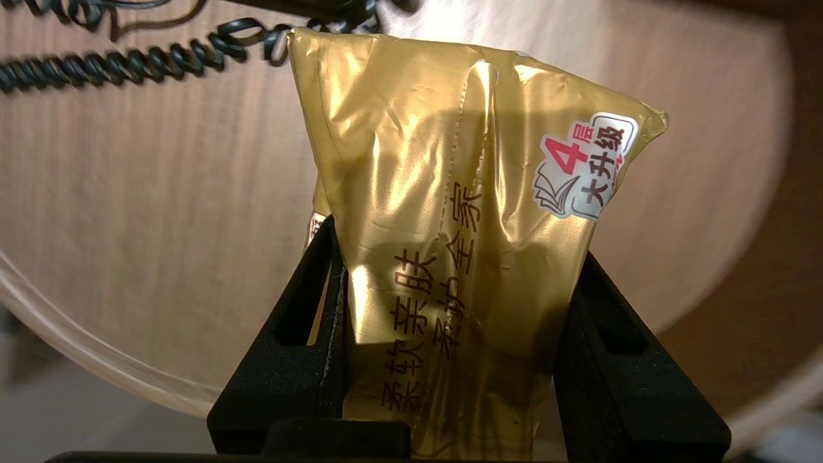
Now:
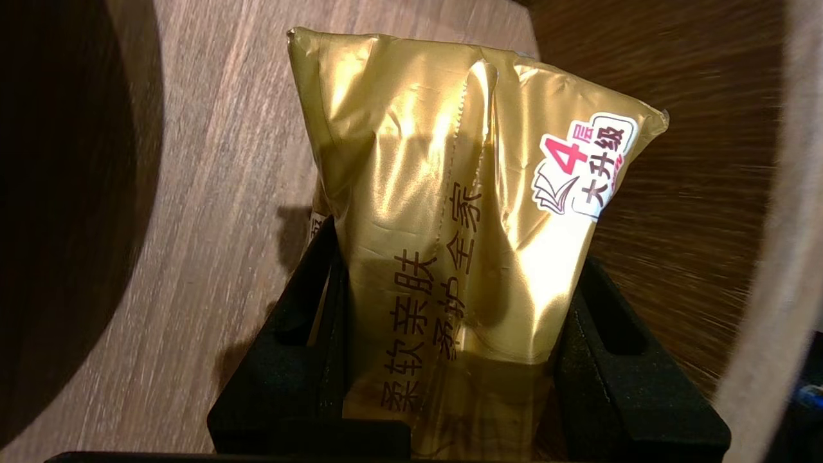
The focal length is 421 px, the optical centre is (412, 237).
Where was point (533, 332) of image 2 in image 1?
moved
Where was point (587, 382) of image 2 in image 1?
on the gripper
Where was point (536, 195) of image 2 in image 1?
moved
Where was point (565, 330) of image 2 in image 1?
on the gripper
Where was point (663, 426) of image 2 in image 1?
on the gripper
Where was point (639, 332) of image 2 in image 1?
on the gripper
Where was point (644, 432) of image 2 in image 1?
on the gripper
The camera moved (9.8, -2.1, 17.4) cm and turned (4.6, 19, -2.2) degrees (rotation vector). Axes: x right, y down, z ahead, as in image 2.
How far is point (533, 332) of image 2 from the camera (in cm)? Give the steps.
Match in image 1: it moved, so can't triangulate
Depth ≈ 7.5 cm
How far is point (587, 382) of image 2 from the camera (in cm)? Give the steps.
Match in image 1: it moves with the camera, so can't triangulate
Depth ≈ 6.8 cm
